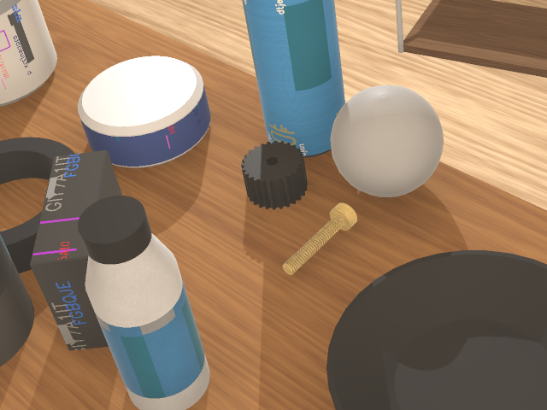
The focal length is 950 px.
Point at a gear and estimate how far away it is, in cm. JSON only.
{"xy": [274, 174], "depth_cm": 56.4}
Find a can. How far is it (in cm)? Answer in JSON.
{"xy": [145, 111], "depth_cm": 60.7}
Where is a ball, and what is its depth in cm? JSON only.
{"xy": [386, 141], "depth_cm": 52.3}
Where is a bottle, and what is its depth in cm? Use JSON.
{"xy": [142, 307], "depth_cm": 42.1}
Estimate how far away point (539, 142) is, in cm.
160.3
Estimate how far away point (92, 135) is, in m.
0.613
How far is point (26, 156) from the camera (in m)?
0.616
